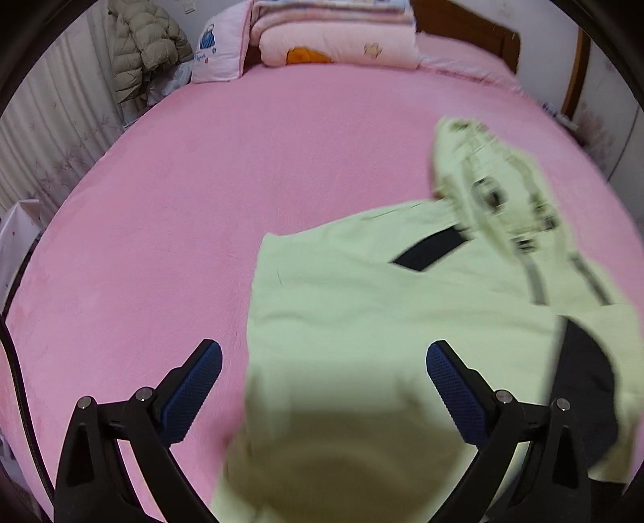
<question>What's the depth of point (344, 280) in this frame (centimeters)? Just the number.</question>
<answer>20.0</answer>
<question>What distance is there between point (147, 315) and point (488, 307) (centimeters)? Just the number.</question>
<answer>32.2</answer>
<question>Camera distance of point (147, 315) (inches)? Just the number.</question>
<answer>8.1</answer>
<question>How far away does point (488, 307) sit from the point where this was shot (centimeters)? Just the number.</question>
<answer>17.9</answer>
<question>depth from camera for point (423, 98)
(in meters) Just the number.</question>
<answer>0.481</answer>
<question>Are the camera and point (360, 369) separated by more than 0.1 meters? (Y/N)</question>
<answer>Y.</answer>
